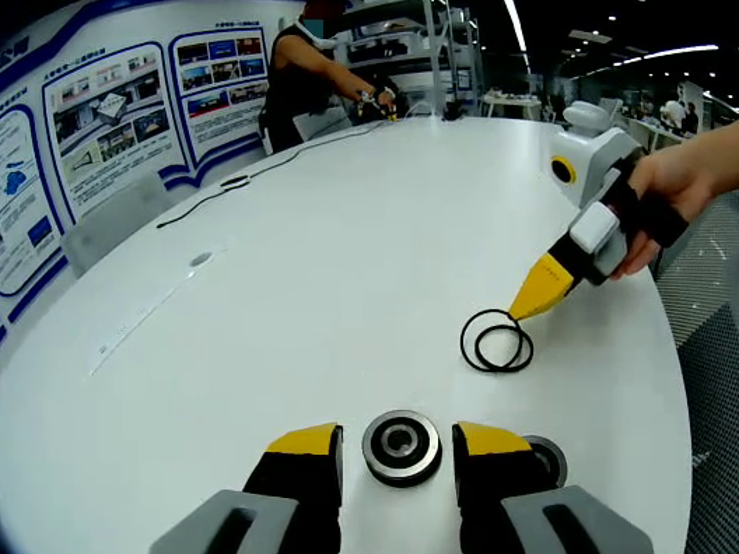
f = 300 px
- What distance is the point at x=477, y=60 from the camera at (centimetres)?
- Approx. 297.2 centimeters
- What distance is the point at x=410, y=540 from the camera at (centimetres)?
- Approx. 10.6 centimeters
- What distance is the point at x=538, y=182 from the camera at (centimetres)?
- Approx. 46.1 centimeters
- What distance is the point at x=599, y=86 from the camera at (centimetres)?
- Approx. 369.1 centimeters
